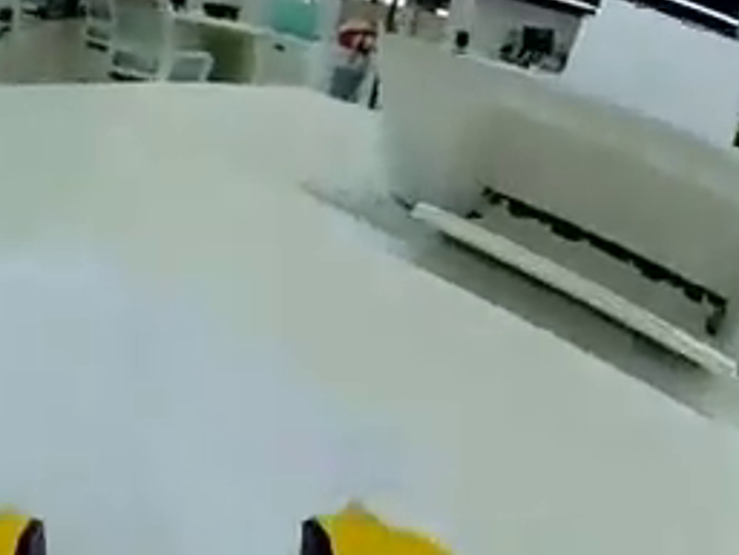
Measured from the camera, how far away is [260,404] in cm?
23.6

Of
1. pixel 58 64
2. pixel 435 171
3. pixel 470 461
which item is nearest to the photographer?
pixel 470 461

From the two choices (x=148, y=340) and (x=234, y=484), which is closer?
(x=234, y=484)

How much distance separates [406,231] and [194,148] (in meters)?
0.234

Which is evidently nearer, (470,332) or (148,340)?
(148,340)

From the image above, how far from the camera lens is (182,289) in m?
0.304

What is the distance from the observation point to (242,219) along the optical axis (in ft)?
1.383

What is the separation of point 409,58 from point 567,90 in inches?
5.15

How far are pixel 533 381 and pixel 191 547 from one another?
0.702 ft

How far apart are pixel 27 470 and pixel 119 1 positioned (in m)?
3.751

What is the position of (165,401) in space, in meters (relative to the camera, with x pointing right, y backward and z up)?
(-0.076, -0.219, -0.048)

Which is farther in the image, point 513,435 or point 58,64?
point 58,64

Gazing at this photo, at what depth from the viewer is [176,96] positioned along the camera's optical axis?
2.689 ft

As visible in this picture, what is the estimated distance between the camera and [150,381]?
0.226 m

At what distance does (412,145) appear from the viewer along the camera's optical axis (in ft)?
1.692

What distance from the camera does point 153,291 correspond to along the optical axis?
292 mm

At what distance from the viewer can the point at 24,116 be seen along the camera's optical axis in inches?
21.31

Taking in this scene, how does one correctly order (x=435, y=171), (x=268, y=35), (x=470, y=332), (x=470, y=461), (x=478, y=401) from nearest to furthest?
(x=470, y=461) → (x=478, y=401) → (x=470, y=332) → (x=435, y=171) → (x=268, y=35)

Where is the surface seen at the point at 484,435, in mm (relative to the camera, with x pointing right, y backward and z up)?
(54, -262, -69)

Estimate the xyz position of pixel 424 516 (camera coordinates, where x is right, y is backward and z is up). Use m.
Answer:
(0.024, -0.206, -0.084)

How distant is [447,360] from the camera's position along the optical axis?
316 millimetres

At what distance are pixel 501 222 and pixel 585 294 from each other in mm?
146

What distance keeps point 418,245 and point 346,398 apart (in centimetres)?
23.2
